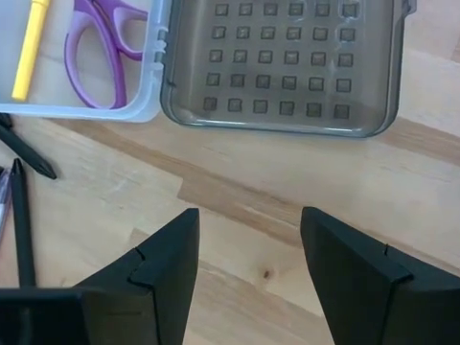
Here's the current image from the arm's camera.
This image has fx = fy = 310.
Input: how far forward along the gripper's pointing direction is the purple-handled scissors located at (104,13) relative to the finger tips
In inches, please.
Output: 6.1 inches
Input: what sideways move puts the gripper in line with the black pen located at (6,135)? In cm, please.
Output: 17.9 centimeters left
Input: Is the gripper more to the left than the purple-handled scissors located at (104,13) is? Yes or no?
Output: no
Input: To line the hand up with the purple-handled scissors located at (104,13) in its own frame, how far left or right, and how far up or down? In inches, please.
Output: 3.9 inches left, 3.3 inches up
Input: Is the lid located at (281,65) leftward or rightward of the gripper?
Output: right
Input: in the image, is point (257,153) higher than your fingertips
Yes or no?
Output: yes
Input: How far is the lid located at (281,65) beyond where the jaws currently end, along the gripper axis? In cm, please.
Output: 12.0 centimeters
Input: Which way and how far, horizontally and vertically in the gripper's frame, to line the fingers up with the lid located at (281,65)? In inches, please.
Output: 0.9 inches right, 2.0 inches up
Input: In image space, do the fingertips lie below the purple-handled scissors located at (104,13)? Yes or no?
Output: yes
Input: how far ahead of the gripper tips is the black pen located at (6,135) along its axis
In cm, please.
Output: 13.3 centimeters
